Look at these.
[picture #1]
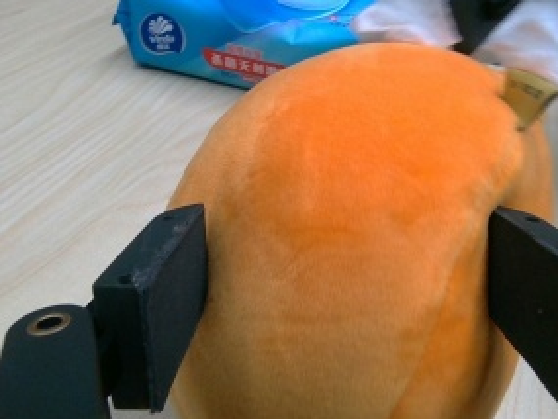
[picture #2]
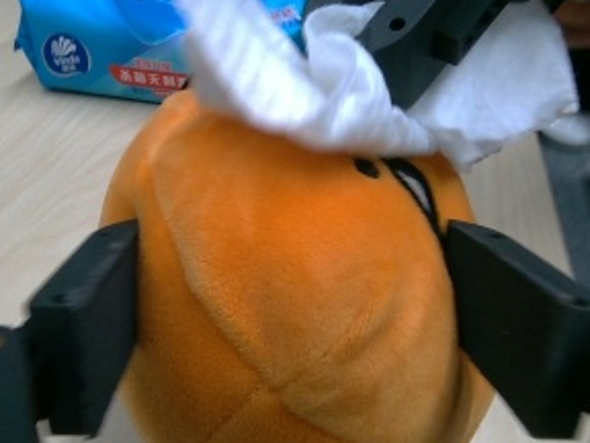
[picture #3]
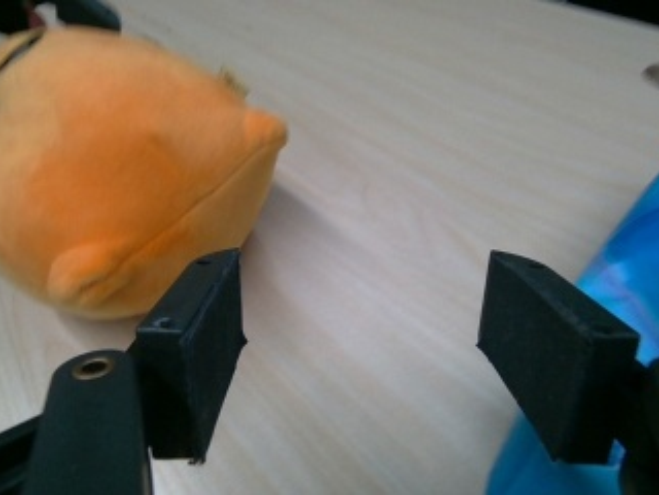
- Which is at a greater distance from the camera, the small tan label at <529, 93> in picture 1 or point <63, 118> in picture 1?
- point <63, 118> in picture 1
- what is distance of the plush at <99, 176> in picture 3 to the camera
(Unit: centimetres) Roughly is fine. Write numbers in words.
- fifteen centimetres
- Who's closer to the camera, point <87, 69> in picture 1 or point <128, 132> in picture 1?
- point <128, 132> in picture 1
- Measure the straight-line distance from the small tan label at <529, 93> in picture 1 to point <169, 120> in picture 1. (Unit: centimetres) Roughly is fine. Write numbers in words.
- twenty-three centimetres
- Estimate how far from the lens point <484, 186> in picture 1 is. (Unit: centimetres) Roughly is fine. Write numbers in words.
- eight centimetres
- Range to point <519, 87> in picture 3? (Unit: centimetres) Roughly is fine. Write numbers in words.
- thirty-four centimetres
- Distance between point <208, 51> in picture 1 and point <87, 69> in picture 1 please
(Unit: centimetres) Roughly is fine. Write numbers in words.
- ten centimetres
